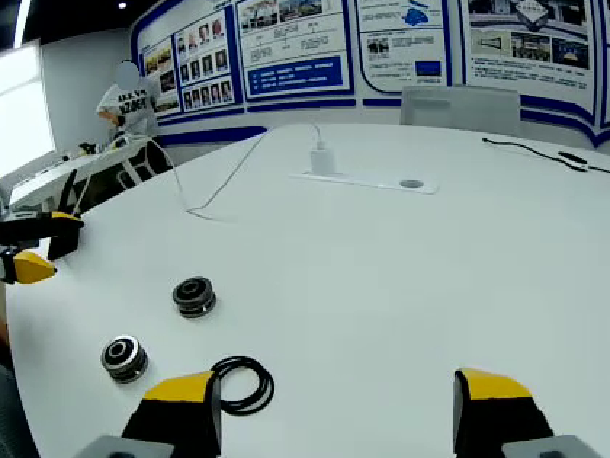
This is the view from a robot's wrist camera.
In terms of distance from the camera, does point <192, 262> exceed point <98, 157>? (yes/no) no
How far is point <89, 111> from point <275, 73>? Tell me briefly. My estimate is 2.63 meters.
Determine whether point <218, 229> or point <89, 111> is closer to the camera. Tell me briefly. Looks like point <218, 229>.
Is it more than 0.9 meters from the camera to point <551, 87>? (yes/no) yes
